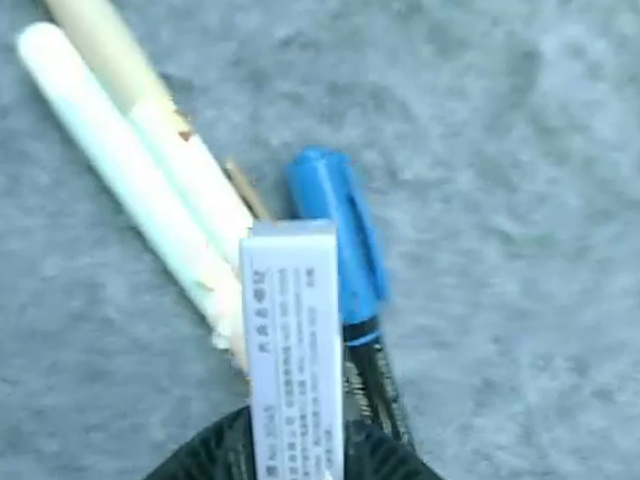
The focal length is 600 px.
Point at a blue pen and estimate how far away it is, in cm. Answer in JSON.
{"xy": [321, 179], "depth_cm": 13.4}
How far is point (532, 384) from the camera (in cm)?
15.7
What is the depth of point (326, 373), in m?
0.110
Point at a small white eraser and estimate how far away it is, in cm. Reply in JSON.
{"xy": [287, 258], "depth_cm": 10.1}
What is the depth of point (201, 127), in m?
0.139
